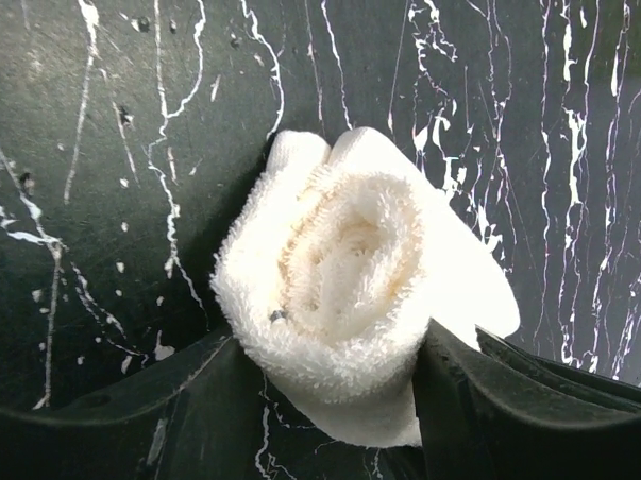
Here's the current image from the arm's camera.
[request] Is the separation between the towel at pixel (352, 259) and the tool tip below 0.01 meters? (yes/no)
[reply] No.
